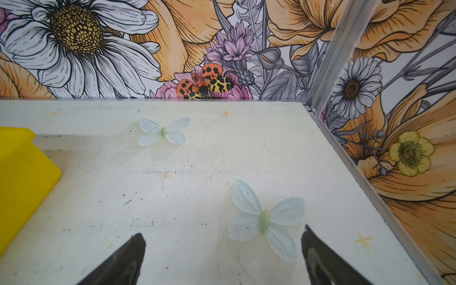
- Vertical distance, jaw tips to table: 0.11 m
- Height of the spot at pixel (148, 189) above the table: 0.00 m
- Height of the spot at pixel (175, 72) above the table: 0.05 m
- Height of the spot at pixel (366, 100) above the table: 0.06 m
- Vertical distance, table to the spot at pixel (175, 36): 0.12 m
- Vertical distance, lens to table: 0.21 m
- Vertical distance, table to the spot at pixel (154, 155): 0.00 m
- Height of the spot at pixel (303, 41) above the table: 0.12 m
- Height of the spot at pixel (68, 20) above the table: 0.14 m
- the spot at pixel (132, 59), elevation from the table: 0.08 m
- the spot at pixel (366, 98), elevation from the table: 0.06 m
